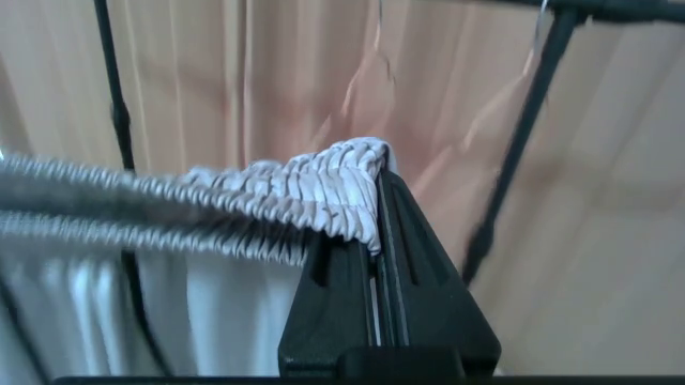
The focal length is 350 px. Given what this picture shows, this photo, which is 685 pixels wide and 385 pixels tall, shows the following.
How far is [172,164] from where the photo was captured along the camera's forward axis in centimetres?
108.5

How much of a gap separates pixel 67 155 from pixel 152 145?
0.410 metres

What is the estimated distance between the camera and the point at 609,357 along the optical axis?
0.899 metres

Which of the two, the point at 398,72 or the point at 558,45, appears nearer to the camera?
the point at 558,45

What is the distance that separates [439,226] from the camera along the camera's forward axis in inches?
34.62

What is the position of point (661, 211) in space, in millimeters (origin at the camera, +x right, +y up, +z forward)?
(662, -35, 711)

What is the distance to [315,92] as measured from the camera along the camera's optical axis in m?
0.820

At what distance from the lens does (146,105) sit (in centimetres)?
100.0

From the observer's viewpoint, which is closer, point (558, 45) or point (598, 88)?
point (558, 45)

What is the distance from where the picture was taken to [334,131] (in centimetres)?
84.8

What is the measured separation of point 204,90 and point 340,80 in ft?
1.239

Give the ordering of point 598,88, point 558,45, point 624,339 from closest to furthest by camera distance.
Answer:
1. point 558,45
2. point 598,88
3. point 624,339

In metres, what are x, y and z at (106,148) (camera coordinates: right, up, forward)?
(-0.773, 0.152, 1.135)

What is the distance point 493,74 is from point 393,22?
226 millimetres

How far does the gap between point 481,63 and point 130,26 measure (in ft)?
2.841

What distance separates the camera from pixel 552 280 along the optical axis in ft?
2.833

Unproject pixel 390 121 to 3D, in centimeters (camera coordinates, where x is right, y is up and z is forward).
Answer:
(11.2, 16.6, 79.5)

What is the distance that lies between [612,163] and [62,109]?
1.536 meters

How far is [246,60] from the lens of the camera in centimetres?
83.5

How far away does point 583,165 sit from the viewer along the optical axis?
0.720 metres

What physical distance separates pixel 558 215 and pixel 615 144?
0.186 metres

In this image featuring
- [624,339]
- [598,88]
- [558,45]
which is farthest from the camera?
[624,339]
